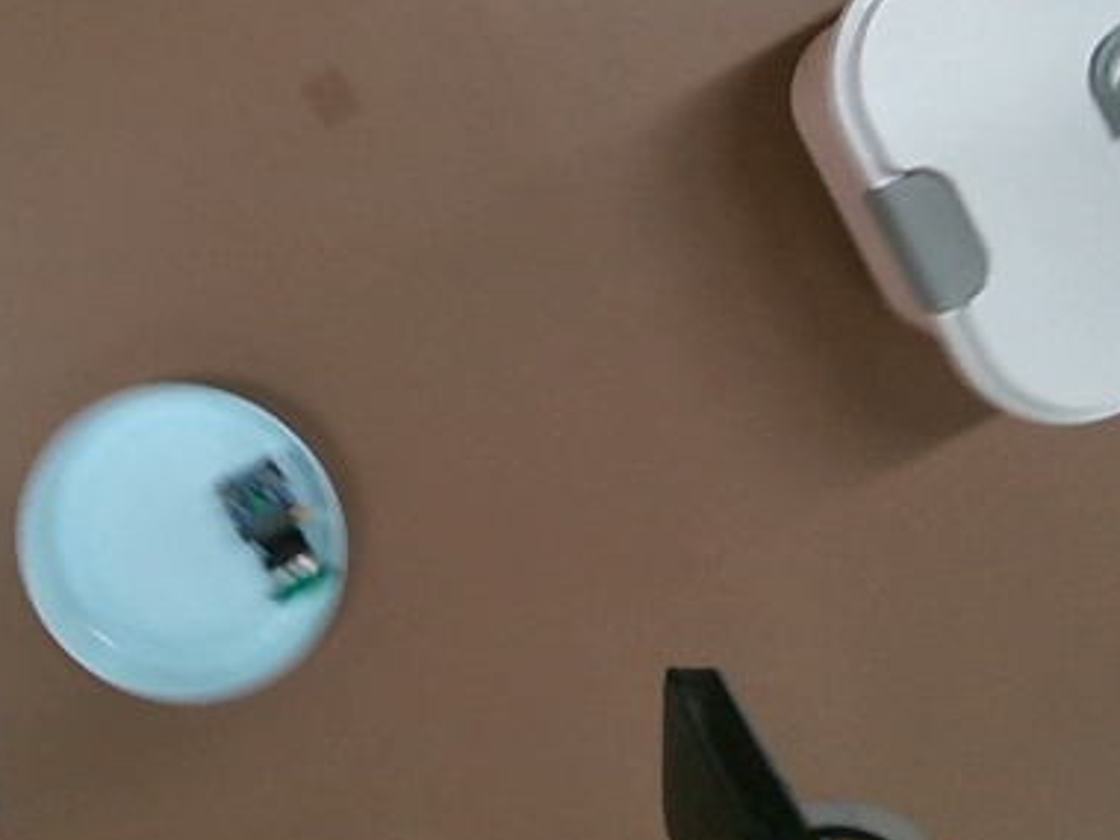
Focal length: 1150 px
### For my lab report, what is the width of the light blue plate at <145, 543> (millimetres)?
approximately 193 mm

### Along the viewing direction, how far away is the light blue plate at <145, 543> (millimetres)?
approximately 675 mm

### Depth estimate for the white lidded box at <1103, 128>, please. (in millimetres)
approximately 510 mm

